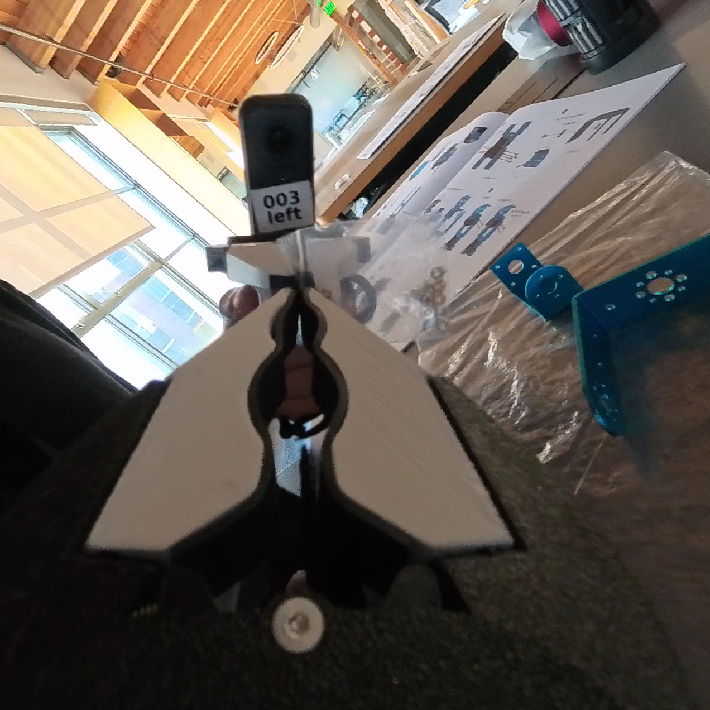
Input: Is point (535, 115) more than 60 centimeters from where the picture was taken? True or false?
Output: false
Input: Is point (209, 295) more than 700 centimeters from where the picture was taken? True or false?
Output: false
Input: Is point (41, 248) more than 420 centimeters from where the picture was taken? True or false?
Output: false
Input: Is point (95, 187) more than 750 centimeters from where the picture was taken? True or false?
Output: false
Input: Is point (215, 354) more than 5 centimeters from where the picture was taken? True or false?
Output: true
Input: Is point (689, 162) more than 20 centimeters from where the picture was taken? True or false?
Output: true
